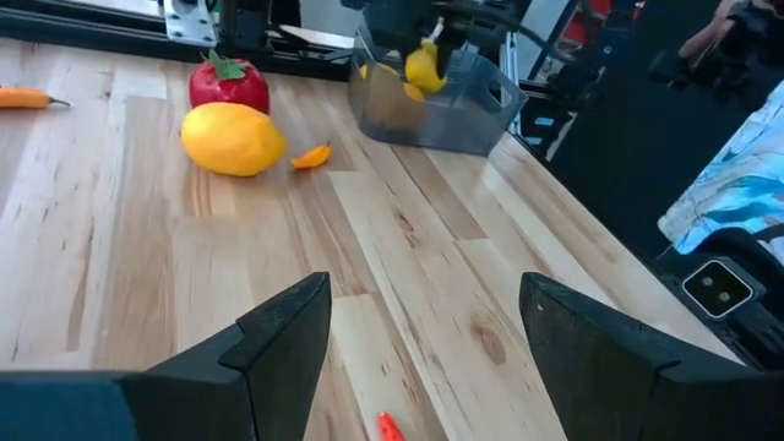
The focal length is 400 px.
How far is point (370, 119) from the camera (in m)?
0.436
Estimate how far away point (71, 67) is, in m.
0.375
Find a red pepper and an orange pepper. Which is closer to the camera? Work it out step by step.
Red pepper: pixel (227, 81), depth ≈ 33.0 cm
Orange pepper: pixel (314, 158), depth ≈ 37.1 cm
Comparison: 33.0 < 37.1
Closer: red pepper
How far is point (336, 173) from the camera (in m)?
0.381
